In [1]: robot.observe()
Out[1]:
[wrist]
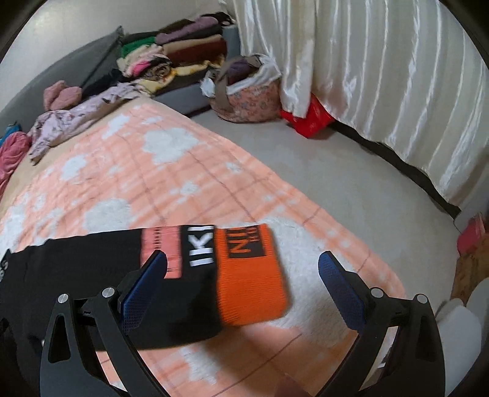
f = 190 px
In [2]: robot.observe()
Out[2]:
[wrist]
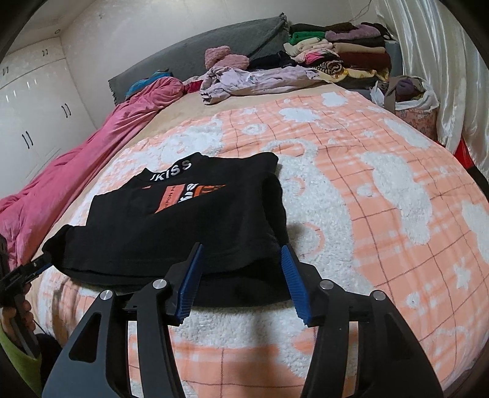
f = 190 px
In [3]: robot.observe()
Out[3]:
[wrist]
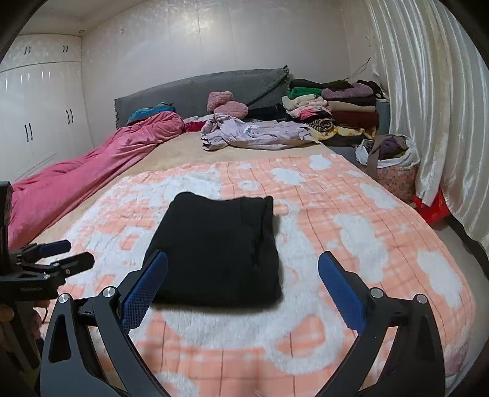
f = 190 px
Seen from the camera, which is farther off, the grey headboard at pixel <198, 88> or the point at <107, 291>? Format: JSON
{"result": "grey headboard at pixel <198, 88>"}
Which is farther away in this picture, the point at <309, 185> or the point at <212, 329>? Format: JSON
{"result": "point at <309, 185>"}
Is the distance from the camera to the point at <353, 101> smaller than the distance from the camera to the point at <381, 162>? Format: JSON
{"result": false}
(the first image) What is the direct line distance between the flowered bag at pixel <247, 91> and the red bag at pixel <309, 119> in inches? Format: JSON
{"result_in": 16.9}
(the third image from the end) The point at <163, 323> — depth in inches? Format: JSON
{"result_in": 4.4}
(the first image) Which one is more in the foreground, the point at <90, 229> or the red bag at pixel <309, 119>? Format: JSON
{"result": "point at <90, 229>"}
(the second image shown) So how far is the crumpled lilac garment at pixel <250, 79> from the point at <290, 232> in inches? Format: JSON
{"result_in": 35.7}
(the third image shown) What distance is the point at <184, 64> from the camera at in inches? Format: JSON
{"result_in": 69.7}
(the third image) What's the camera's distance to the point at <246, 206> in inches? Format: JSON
{"result_in": 13.1}
